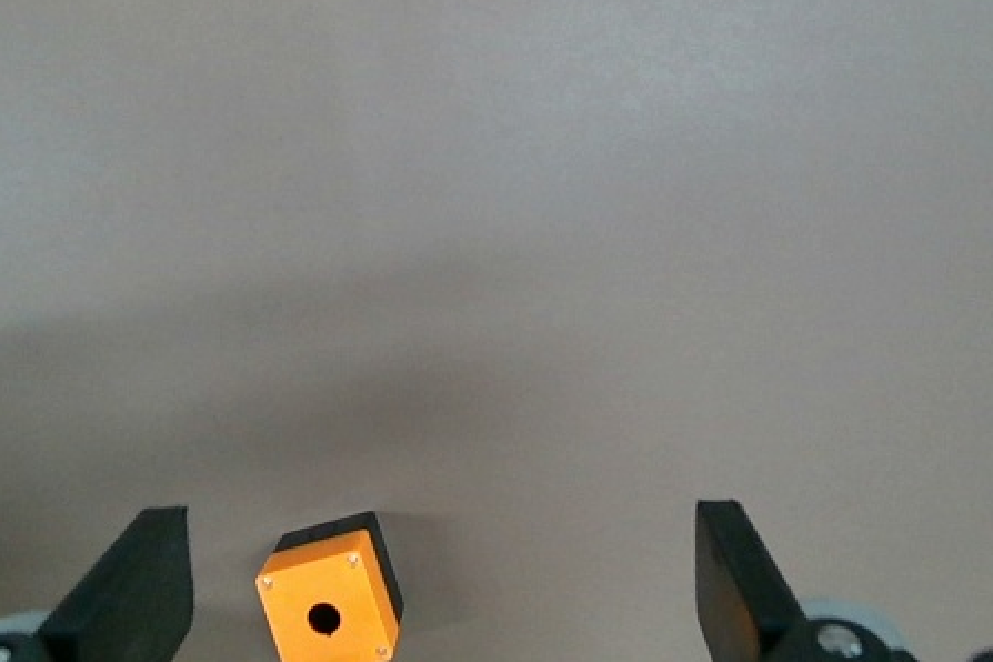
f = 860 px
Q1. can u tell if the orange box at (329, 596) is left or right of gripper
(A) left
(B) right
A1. A

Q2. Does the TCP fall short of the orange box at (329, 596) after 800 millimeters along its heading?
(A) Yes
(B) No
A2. B

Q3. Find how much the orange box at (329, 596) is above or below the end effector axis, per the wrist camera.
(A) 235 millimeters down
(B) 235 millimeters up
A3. A

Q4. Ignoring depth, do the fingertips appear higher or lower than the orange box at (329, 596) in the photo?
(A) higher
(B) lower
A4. A

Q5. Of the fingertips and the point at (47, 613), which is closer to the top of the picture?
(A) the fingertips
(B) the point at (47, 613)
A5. A

